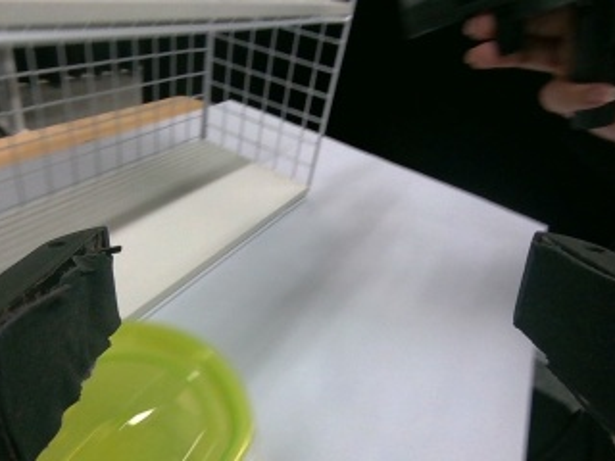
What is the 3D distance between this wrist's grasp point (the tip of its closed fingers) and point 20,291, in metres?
0.070

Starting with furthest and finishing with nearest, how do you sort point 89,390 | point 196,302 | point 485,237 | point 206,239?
point 485,237
point 206,239
point 196,302
point 89,390

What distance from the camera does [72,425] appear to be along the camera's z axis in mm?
165

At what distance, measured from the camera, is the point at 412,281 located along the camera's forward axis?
15.43 inches

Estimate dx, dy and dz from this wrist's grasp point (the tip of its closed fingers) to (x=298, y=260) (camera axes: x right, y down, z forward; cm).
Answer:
(-1.0, 1.9, 26.5)

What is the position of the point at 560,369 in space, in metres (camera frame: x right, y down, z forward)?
(0.049, 0.027, 0.085)

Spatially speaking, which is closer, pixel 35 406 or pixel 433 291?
pixel 35 406

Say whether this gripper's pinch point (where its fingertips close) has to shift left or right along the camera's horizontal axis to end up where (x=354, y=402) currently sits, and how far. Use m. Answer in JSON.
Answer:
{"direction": "right", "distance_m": 0.029}

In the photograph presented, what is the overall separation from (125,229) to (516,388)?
325 millimetres

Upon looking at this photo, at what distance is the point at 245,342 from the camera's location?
0.952 ft

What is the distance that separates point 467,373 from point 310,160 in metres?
0.336

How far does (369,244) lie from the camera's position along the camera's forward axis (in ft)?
1.395

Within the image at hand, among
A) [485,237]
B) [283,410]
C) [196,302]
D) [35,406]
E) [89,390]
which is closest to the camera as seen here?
[35,406]

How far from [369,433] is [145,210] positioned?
0.257m

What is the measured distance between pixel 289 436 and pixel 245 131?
0.443 metres

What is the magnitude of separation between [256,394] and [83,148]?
1.117 feet

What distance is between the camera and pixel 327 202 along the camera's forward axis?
47.6 centimetres

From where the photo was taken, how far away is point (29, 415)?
6.0 cm

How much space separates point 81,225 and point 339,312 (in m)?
0.221

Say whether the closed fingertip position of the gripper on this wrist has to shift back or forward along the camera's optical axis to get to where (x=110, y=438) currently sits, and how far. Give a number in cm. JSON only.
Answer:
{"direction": "forward", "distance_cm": 5.2}

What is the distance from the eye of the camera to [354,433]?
0.255 metres

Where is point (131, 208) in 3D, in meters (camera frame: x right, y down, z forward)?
(-0.158, -0.020, 0.363)

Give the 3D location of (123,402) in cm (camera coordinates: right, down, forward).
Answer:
(-8.1, 7.6, 17.8)

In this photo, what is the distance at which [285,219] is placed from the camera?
1.404ft

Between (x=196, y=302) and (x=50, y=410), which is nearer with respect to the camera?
(x=50, y=410)

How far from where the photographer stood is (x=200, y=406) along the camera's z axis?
184 mm
